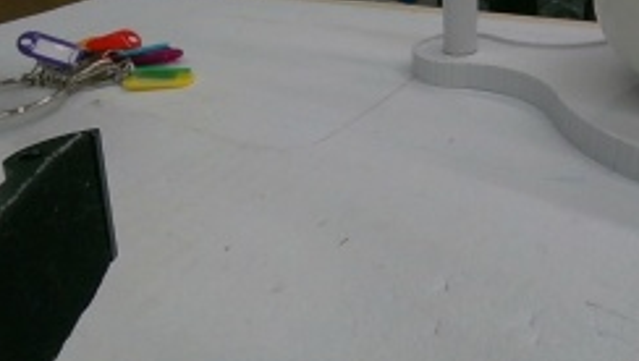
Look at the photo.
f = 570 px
Compute the depth of the spot at 134,205 in camera coordinates. In meters, please. Tell me briefly. Close to 0.251 meters.
How far apart are the spot at 182,124 and the spot at 134,205 in real space, point to point? In meters, please. Tell me briefly. About 0.081 meters, straight-line.
Tell me which of the spot at 137,163 and the spot at 430,58 sits nearer to the lens. Answer in a sentence. The spot at 137,163 is closest.
Does the spot at 624,323 fall at a range of less than 0.3 meters from the camera? (yes/no) Yes
Kindly provide the distance between the spot at 137,163 and the spot at 147,197. In meters, please. Tell me briefly. 0.036 meters
Please tell me the depth of the spot at 182,124 as seen from the camera. In meters, please. Tell me briefly. 0.320 meters from the camera.
Is the spot at 147,197 at less than 0.12 meters from the camera? (yes/no) No
If I'm looking through this camera, how far away is the spot at 433,92? In meters, please. Tell me briefly. Roughly 0.318 meters from the viewpoint.
